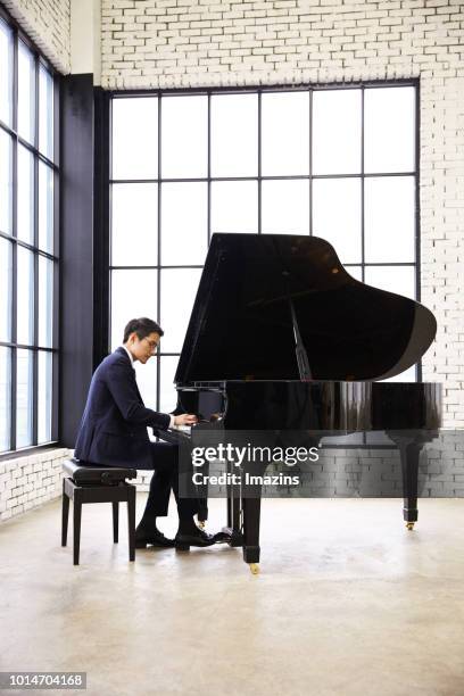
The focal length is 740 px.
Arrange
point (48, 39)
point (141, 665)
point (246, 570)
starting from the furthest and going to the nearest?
1. point (48, 39)
2. point (246, 570)
3. point (141, 665)

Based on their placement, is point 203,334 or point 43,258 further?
point 43,258

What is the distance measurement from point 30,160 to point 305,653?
4648 mm

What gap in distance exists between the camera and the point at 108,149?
6.88m

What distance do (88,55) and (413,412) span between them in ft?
15.0

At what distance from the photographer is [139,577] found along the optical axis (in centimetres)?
362

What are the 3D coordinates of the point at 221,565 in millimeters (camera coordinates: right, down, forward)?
(-57, 1144, 3859)

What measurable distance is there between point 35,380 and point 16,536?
66.0 inches

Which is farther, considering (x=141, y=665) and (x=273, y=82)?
(x=273, y=82)

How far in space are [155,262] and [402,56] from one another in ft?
9.46

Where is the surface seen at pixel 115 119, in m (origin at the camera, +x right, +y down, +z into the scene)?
(-1.09, -2.14, 6.89)

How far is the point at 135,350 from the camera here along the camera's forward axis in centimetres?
417

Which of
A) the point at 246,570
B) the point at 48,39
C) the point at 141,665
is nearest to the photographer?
the point at 141,665

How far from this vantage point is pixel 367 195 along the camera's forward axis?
6.68m

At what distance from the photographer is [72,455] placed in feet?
21.1

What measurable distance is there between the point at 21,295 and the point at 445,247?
12.0 ft

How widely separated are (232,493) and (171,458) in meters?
0.56

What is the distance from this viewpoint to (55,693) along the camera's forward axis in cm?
225

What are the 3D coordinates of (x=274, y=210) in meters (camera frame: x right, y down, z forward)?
(0.39, -1.26, 6.78)

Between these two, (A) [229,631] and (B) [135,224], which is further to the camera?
(B) [135,224]

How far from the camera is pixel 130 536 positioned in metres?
3.88

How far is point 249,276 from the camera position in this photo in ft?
13.3

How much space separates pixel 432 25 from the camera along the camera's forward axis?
6.55 metres
